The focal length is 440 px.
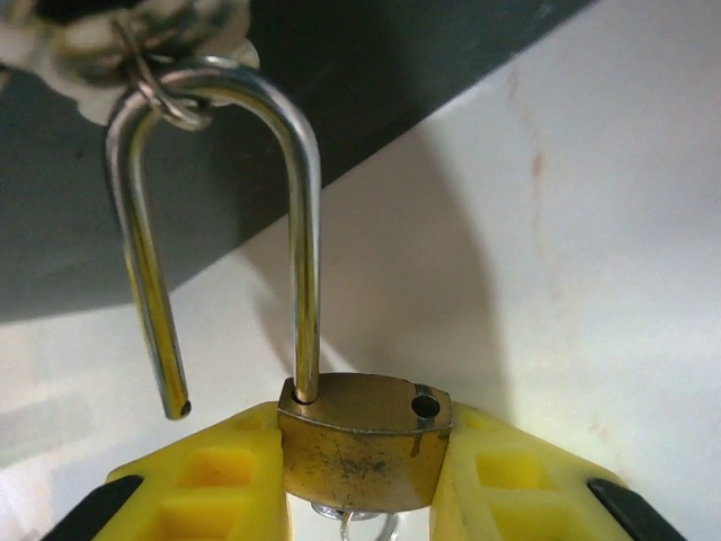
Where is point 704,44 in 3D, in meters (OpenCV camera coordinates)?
(0.050, -0.032, 0.063)

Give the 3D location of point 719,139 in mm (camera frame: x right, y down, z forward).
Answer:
(52, -19, 63)

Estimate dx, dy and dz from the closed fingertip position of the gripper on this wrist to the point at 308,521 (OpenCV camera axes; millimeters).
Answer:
(-15, 36, 28)

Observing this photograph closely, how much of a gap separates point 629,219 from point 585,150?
0.013m

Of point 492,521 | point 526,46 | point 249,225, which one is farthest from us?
point 249,225

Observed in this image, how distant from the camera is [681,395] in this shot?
0.225ft

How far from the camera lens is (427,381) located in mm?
95

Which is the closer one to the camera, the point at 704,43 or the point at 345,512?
the point at 704,43

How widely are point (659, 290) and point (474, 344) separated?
33 mm

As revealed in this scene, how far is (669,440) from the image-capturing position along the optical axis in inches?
2.76

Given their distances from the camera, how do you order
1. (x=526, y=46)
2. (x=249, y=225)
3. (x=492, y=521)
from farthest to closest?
(x=249, y=225), (x=526, y=46), (x=492, y=521)

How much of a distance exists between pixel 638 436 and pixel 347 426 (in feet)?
0.159

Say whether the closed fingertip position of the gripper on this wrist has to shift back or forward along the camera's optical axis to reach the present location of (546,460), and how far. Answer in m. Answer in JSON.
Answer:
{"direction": "back", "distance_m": 0.025}

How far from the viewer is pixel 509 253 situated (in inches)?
3.23

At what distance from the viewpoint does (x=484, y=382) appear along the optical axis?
0.287ft

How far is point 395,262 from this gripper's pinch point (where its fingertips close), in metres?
0.036

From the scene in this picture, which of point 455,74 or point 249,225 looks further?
point 249,225

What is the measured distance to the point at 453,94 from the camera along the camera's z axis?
8.5cm

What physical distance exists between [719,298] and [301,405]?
0.069 meters

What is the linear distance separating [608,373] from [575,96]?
47mm

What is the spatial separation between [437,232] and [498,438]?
40mm

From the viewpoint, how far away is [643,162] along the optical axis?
6.8cm

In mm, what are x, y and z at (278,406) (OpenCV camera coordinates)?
(-14, 25, 81)

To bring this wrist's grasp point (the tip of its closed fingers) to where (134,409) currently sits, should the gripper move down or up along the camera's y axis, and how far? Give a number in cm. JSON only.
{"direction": "down", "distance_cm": 2.2}

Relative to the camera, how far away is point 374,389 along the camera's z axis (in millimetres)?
86

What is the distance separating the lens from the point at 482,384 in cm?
8.8

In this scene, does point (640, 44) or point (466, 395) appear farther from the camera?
point (466, 395)
